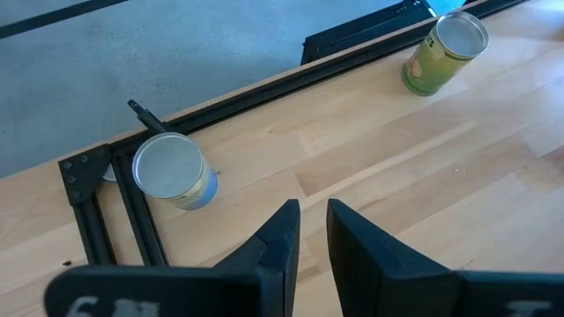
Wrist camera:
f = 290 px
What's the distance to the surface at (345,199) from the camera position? 38.4 centimeters
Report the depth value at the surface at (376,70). 44.5 centimeters
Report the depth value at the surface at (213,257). 35.1 centimeters
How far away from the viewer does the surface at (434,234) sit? 37.8 centimeters
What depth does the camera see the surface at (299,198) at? 38.0 centimeters
